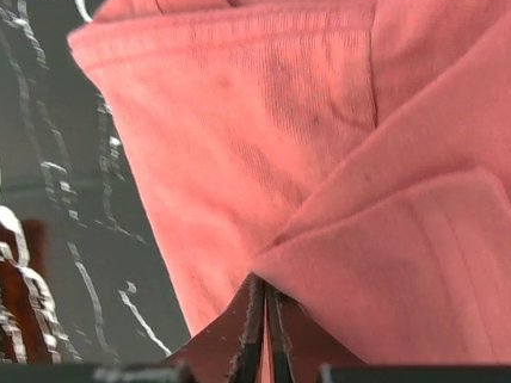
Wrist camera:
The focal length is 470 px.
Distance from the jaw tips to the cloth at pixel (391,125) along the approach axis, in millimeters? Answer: That'd be 8 mm.
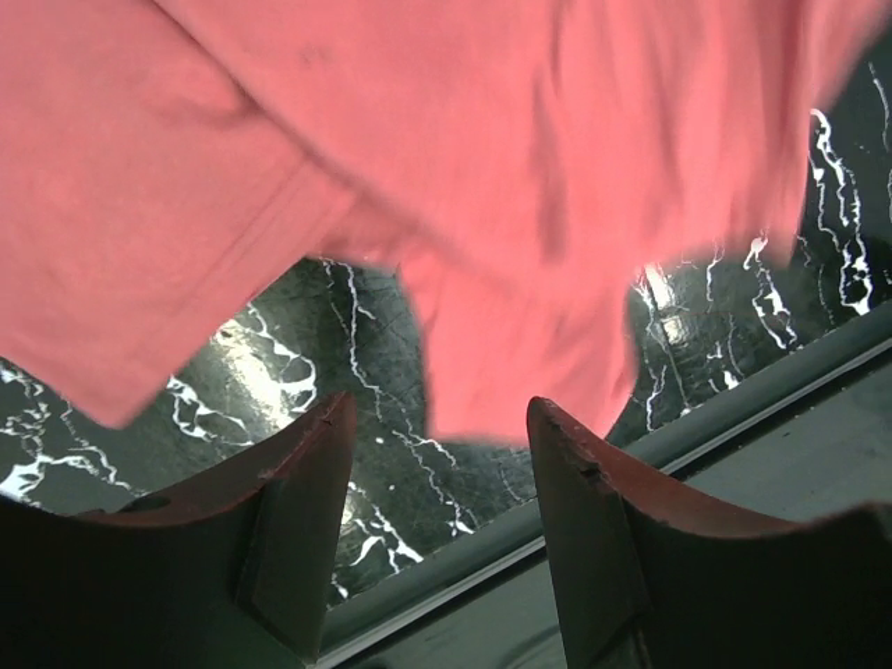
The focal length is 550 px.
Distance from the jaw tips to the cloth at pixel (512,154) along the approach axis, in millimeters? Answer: That'd be 173 mm.
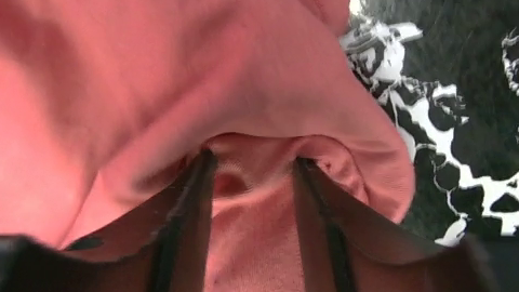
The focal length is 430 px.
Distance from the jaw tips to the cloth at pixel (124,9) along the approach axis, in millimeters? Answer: That'd be 19 mm.
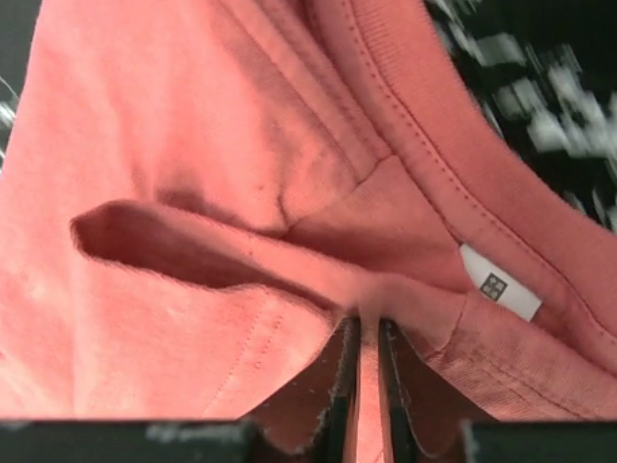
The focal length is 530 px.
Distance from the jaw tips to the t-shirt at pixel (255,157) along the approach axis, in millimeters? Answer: That'd be 22 mm.
